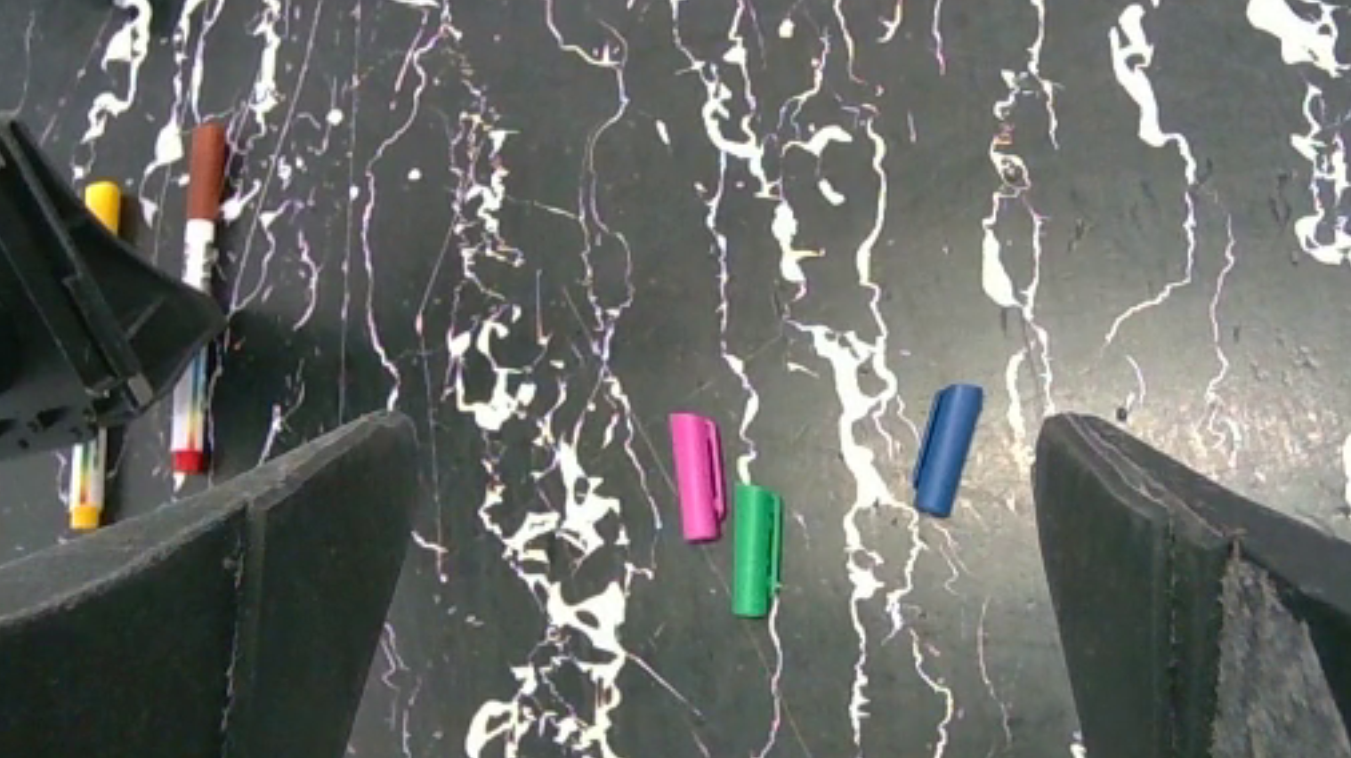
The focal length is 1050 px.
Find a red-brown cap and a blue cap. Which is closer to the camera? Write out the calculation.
Red-brown cap: at (212, 137), depth ~ 42.7 cm
Blue cap: at (954, 412), depth ~ 32.9 cm
Depths: 32.9 < 42.7
Closer: blue cap
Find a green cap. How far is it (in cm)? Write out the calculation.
Position in the image: (759, 511)
Edge pixels: (756, 618), (759, 487)
Size in pixels = sqrt((759 - 756)**2 + (618 - 487)**2) = 131 px
Actual size ~ 4.1 cm
Distance from the camera = focal length * actual size / size in pixels = 1050 * 4.1 / 131 = 32.9 cm
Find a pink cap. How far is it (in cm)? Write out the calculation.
Position in the image: (700, 476)
Edge pixels: (693, 415), (706, 540)
Size in pixels = sqrt((706 - 693)**2 + (540 - 415)**2) = 126 px
Actual size ~ 4.1 cm
Distance from the camera = focal length * actual size / size in pixels = 1050 * 4.1 / 126 = 34.2 cm
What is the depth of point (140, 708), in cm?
8.1
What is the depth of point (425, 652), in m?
0.359
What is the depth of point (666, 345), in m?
0.367
